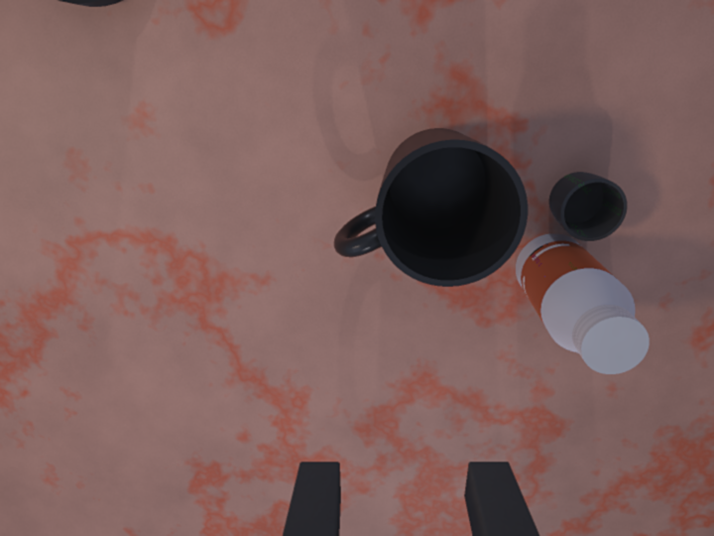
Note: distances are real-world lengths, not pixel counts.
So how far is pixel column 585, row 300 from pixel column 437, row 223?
4.0 in
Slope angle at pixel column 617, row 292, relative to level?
66°
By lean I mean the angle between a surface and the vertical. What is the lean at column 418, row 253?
2°
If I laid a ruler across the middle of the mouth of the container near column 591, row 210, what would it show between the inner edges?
1.3 in
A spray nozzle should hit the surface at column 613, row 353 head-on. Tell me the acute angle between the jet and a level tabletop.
90°
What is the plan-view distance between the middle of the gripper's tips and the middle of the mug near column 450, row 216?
1.5 in
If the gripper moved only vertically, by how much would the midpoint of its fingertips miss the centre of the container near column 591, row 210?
4.4 in
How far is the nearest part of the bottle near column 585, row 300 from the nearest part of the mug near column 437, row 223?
1.4 in
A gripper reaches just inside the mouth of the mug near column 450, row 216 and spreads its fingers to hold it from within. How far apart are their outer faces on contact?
2.5 in
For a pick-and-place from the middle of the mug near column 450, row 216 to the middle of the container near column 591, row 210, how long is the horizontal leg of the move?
3.4 in
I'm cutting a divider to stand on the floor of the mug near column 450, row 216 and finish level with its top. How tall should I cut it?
3.0 in
